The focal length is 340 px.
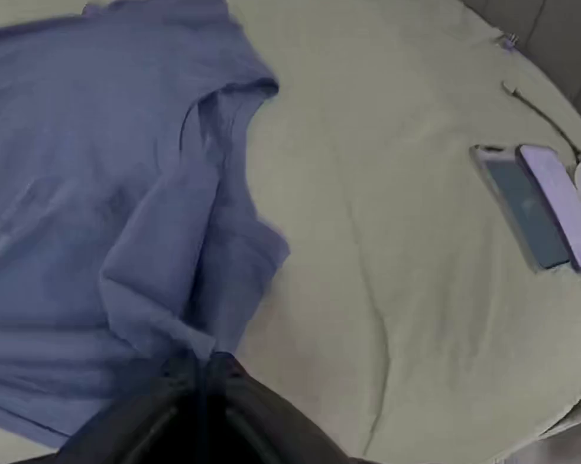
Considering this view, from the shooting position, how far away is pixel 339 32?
0.406 m

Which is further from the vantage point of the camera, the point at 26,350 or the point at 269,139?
the point at 269,139

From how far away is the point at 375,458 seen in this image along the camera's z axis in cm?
15.9

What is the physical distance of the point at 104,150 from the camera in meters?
0.214

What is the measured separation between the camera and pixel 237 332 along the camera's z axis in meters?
0.177

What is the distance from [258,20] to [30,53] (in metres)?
0.293

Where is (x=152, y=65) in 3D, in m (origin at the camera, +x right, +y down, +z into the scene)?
(-0.123, -0.157, 0.270)

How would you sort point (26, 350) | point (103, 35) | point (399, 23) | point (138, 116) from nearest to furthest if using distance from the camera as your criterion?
point (26, 350) < point (138, 116) < point (103, 35) < point (399, 23)

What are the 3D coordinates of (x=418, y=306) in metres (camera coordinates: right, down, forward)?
(0.086, 0.049, 0.212)

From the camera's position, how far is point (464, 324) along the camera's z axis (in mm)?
213

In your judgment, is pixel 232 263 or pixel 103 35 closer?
pixel 232 263

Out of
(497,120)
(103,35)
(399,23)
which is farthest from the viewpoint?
(399,23)

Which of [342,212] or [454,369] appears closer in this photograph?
[454,369]

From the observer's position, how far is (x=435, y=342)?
202mm

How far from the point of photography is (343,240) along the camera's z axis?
22.7cm

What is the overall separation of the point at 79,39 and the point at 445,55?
49.5 centimetres

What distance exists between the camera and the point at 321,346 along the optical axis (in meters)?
0.186

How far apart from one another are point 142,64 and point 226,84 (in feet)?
0.282

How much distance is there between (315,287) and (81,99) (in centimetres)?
24.3

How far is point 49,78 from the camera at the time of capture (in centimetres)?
23.6

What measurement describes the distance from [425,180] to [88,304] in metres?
0.270

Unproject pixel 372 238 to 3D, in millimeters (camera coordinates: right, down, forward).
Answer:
(57, 5, 233)

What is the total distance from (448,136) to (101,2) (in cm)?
52.2
